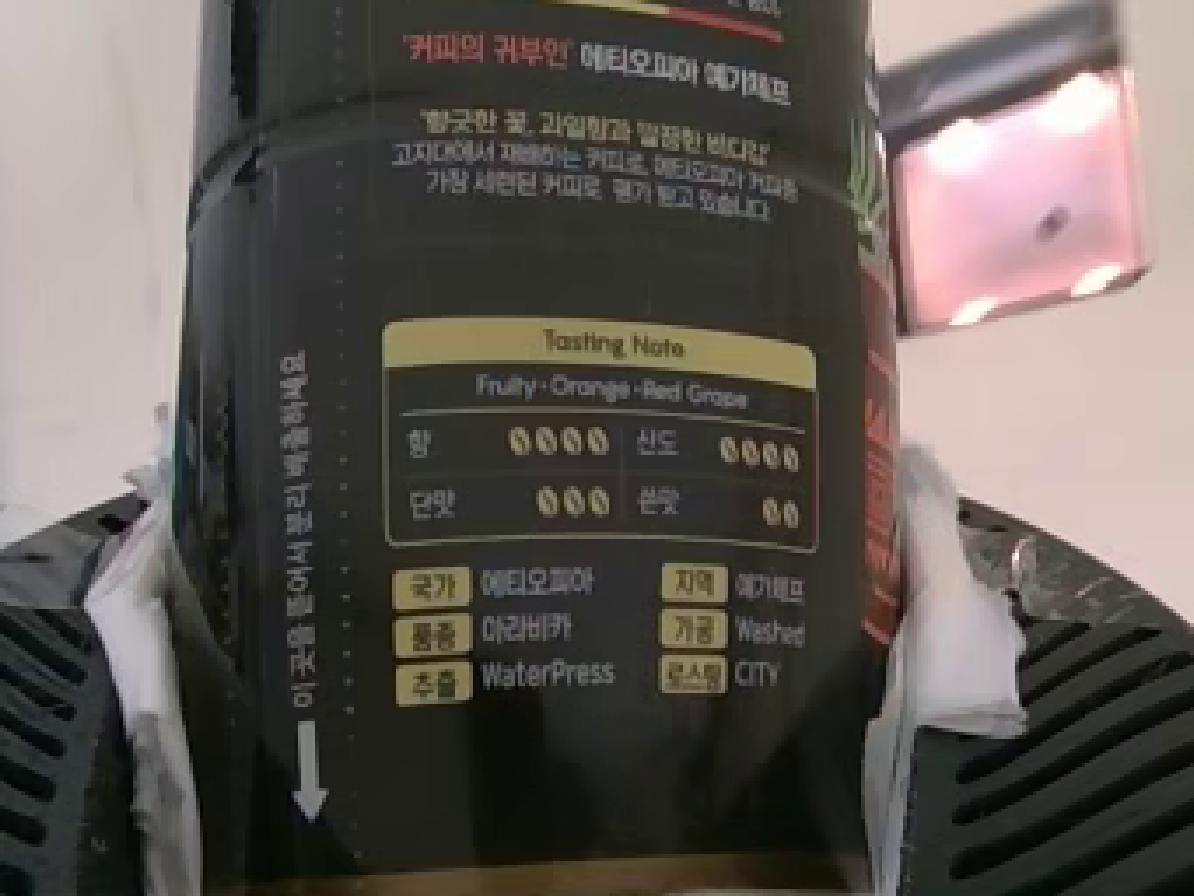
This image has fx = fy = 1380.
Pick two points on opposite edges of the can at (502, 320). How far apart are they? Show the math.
Physical size ≈ 5.4 cm
Endpoints: (187, 320), (891, 320)
Size in the image = 891 − 187 = 704 px
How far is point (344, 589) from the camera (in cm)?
9.3
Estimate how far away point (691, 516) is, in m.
0.095
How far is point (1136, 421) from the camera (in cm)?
23.4
